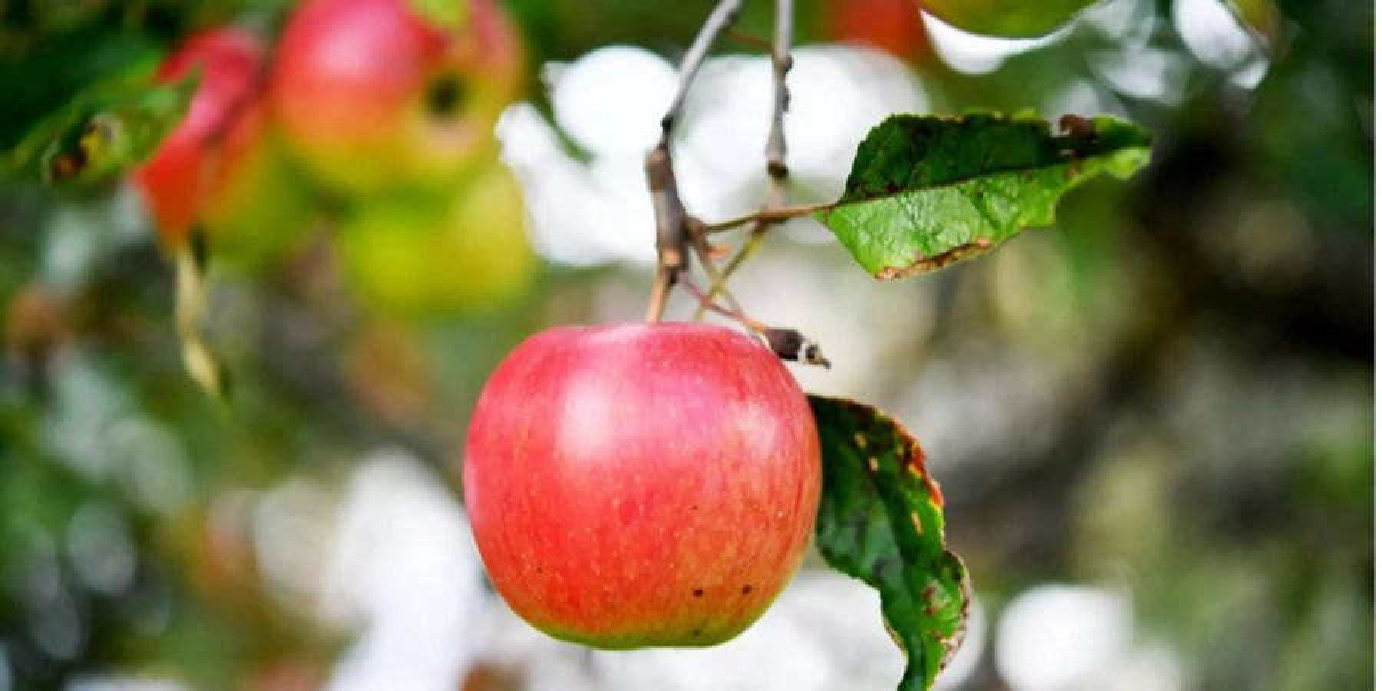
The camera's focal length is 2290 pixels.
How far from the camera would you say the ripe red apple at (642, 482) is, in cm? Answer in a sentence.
The ripe red apple at (642, 482) sits 46.2 centimeters from the camera.

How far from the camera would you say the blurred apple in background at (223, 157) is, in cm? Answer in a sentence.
The blurred apple in background at (223, 157) sits 65.6 centimeters from the camera.

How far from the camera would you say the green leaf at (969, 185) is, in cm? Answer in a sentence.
The green leaf at (969, 185) sits 46.1 centimeters from the camera.

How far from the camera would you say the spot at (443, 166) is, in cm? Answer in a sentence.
The spot at (443, 166) sits 65.8 centimeters from the camera.

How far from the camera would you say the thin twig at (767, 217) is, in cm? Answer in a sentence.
The thin twig at (767, 217) sits 48.2 centimeters from the camera.

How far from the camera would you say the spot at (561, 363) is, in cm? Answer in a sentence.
The spot at (561, 363) sits 47.4 centimeters from the camera.

